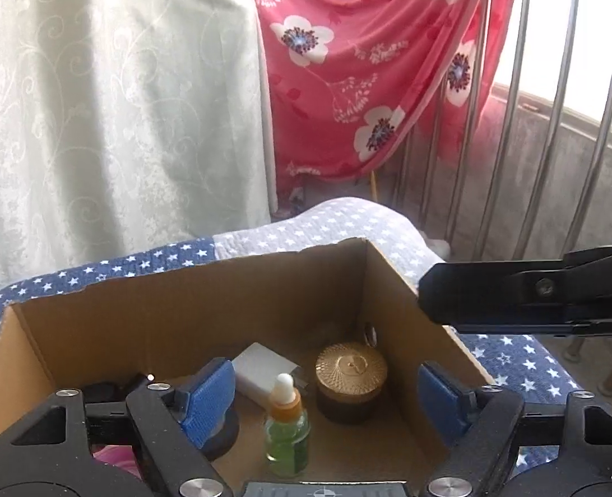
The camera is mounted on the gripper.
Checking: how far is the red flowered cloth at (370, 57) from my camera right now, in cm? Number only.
118
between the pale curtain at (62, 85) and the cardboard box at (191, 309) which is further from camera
pale curtain
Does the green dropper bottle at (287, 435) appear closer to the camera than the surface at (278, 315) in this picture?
yep
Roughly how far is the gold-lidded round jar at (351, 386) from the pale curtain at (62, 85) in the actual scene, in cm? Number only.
76
